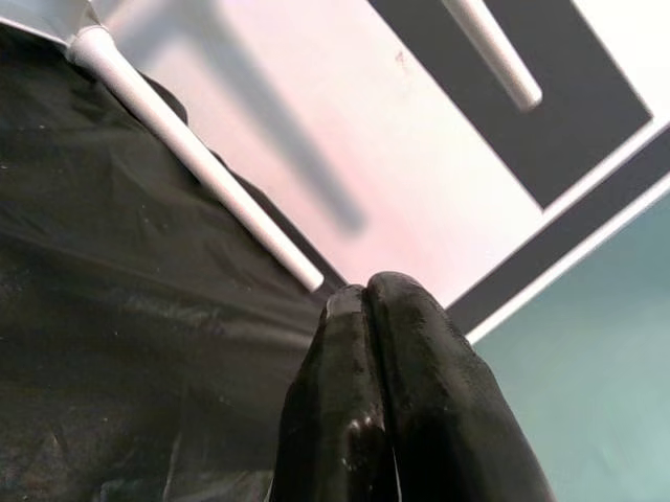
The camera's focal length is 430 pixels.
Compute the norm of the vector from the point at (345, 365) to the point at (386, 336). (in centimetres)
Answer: They're about 1.0 centimetres apart.
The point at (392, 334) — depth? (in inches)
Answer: Close to 2.7 inches.
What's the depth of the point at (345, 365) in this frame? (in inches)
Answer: Roughly 2.5 inches from the viewpoint.
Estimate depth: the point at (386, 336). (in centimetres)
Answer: Depth: 7.0 centimetres.
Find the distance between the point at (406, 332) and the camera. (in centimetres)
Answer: Roughly 6.8 centimetres.
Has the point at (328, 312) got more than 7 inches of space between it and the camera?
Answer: no
